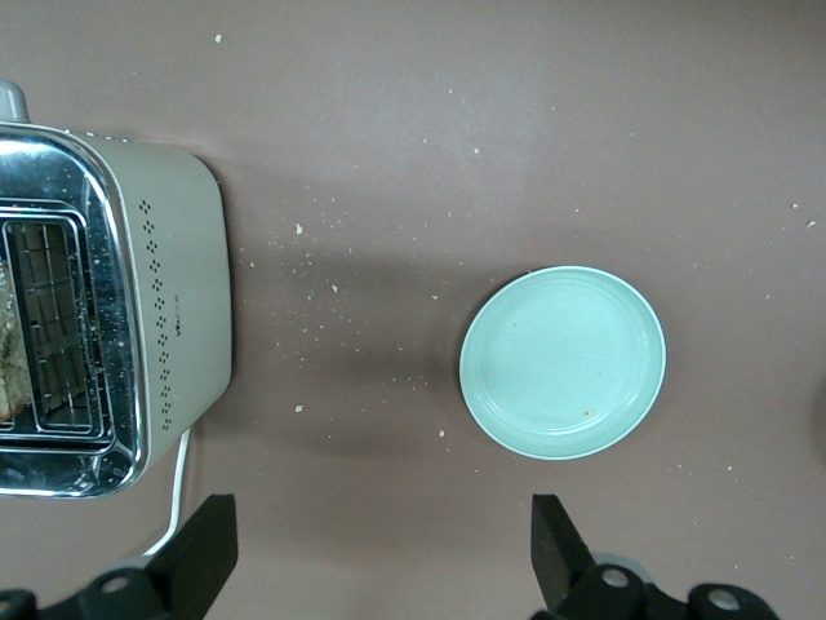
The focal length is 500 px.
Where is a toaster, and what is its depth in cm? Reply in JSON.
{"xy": [116, 319], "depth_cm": 31.2}
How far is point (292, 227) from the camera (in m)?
0.477
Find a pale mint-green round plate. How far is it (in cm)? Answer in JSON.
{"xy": [563, 358], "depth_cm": 50.1}
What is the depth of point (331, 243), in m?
0.480
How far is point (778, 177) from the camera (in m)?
0.461
